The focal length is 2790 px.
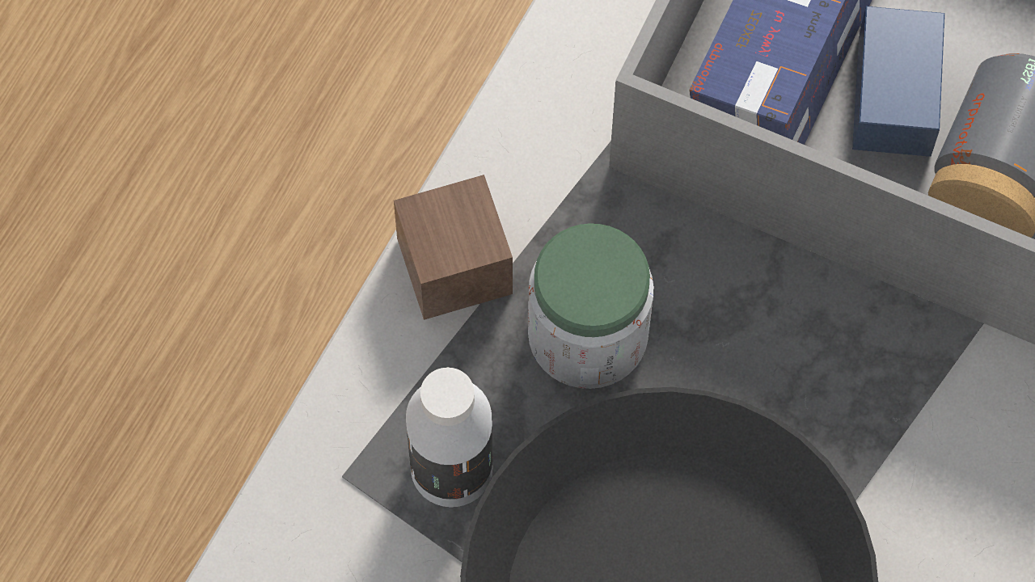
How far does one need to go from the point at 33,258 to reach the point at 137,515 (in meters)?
0.28

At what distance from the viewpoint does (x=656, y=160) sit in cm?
171.1

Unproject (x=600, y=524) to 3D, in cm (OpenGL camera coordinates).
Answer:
(4.9, -13.8, -165.6)

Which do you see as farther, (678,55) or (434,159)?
(434,159)

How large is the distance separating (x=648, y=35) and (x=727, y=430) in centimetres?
23.9

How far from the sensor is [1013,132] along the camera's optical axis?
5.492ft

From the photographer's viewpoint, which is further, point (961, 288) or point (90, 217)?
point (90, 217)

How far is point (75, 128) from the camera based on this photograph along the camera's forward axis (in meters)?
2.67

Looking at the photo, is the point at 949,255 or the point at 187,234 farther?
the point at 187,234

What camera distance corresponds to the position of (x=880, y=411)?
168.8 cm

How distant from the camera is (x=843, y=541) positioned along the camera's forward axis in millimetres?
1626

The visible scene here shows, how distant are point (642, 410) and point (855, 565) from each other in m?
0.15

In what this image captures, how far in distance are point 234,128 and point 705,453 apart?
1.10 m

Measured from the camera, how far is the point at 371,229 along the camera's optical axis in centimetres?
263.1

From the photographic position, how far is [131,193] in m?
2.65

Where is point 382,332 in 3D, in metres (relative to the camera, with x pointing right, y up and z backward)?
(-0.082, -0.025, -1.709)

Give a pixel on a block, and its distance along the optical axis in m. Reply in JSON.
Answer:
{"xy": [454, 246], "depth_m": 1.667}

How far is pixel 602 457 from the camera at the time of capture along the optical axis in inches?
65.60
